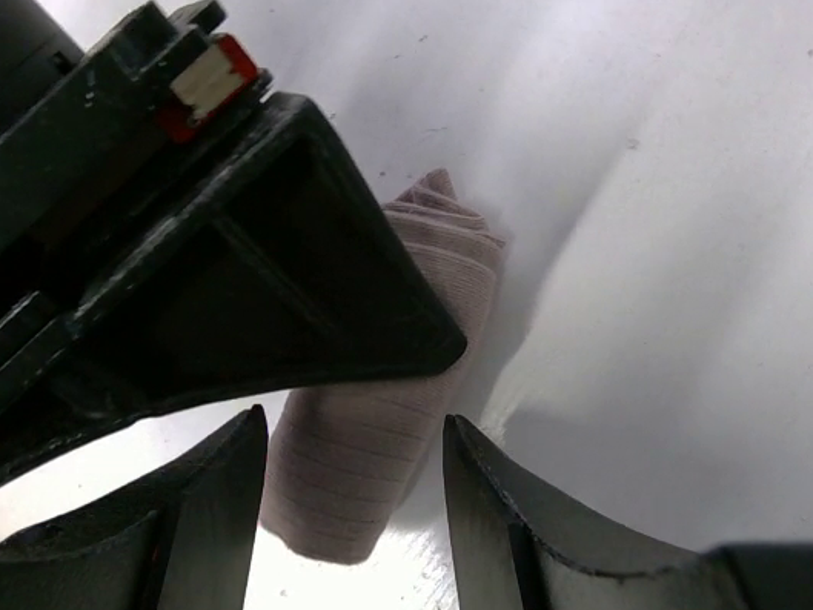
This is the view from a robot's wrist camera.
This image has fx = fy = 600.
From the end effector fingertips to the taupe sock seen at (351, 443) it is 0.5 cm.
